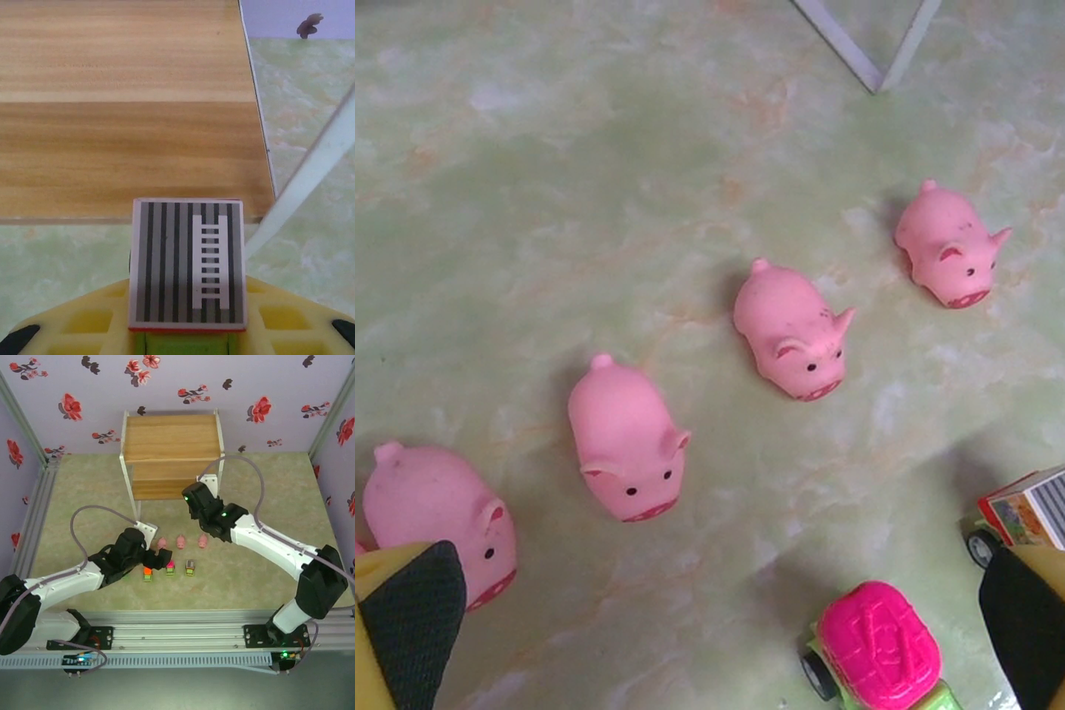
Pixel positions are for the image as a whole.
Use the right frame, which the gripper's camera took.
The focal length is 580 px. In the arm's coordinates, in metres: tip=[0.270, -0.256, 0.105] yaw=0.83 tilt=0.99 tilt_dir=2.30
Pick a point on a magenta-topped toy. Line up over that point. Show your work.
Magenta-topped toy: at (878, 639)
Spot straight below the gripper: (674, 586)
Offset right in the image ≈ 0.050 m
Offset up in the image ≈ -0.014 m
Image right, in the arm's axes = (cos(yaw), sin(yaw)) = (cos(0.83), sin(0.83)) = (0.675, 0.738)
Image up, in the arm's axes = (-sin(yaw), cos(yaw)) = (-0.738, 0.675)
Move = offset right × image right + offset up × image up = 0.050 × (0.675, 0.738) + (-0.014) × (-0.738, 0.675) = (0.044, 0.027) m
New position = tip + move = (0.270, -0.256) + (0.044, 0.027) = (0.314, -0.229) m
Length of the move = √(0.044² + 0.027²) = 0.052 m
Lined up to begin with (within 0.02 m)? 0.052 ≥ 0.02, so no
